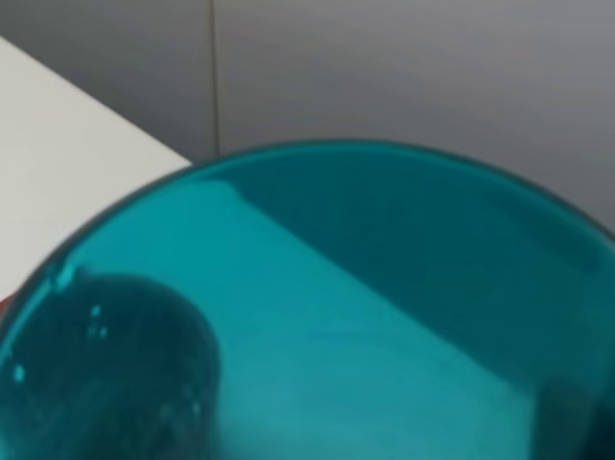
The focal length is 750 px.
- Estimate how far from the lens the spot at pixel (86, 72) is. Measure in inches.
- ~24.6 inches.
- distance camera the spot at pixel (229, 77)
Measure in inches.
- ~21.4 inches.
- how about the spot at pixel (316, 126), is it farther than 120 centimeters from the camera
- No.
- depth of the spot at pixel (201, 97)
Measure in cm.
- ~57.2 centimeters.
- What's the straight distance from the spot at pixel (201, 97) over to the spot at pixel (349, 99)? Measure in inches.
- ~5.2 inches.
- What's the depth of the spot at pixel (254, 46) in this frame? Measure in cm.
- ~51.3 centimeters.
